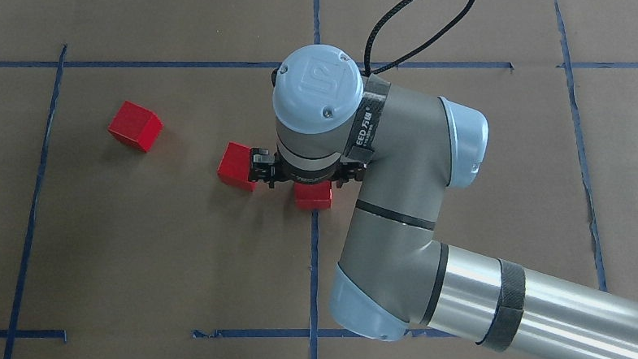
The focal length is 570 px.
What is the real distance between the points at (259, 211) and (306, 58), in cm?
38.3
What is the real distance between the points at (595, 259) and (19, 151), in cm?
84.4
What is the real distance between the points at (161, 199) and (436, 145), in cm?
47.6
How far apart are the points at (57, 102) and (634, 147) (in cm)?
87.6
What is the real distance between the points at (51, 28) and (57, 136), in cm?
19.0
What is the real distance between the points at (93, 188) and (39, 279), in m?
0.140
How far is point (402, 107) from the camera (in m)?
0.497
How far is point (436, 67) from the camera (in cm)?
89.7
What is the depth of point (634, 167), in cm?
84.1
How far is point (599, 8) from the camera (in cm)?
93.8
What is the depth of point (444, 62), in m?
0.899
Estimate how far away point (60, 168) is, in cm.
83.0
